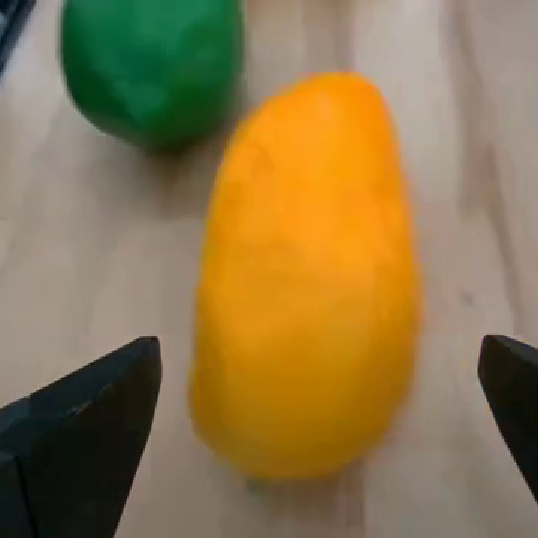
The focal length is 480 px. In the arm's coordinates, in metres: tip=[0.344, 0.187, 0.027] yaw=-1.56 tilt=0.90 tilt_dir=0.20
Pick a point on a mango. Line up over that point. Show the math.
Mango: pixel (305, 277)
Where the gripper would land: (319, 354)
Error right in the picture ≈ 0.000 m
Error up in the picture ≈ 0.012 m
Picture right, in the arm's axes = (cos(yaw), sin(yaw)) = (cos(-1.56), sin(-1.56)) = (0.011, -1.000)
Picture up, in the arm's axes = (-sin(yaw), cos(yaw)) = (1.000, 0.011)
Move = error right × picture right + error up × picture up = 0.000 × (0.011, -1.000) + 0.012 × (1.000, 0.011) = (0.012, 0.000) m
New position = tip + move = (0.344, 0.187) + (0.012, 0.000) = (0.356, 0.187) m
Distance to move = √(0.012² + 0.000²) = 0.012 m
Already lined up (within 0.02 m)? 0.012 < 0.02, so yes
